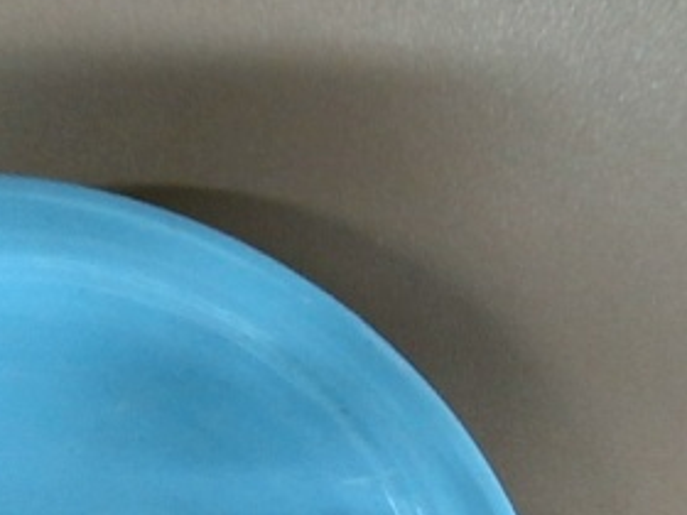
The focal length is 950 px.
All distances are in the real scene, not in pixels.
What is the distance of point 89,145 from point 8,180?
0.086ft

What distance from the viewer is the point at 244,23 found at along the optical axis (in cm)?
16.5

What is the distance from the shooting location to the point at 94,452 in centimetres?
17.6

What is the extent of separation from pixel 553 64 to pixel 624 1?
1.5 cm

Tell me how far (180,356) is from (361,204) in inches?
1.68

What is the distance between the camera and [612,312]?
0.565 ft

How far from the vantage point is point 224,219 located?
17.2 cm

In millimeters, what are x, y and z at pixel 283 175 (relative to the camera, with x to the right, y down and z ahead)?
(-11, -14, 170)

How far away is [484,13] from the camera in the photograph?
0.164 metres

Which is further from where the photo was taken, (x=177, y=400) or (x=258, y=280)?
(x=177, y=400)

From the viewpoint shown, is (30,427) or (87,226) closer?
(87,226)

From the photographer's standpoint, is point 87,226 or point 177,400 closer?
point 87,226

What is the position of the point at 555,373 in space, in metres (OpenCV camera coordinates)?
(0.039, 0.022, 0.174)

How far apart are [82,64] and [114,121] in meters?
0.011

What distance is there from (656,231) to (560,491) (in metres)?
0.051

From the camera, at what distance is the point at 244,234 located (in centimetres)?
17.2

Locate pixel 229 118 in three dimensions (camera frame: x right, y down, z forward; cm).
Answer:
(-2.0, -2.4, 16.8)

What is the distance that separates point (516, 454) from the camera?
0.178 metres

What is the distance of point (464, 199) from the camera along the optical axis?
0.170 meters

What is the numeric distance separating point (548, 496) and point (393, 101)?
0.259 feet

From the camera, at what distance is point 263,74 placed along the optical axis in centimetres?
16.7
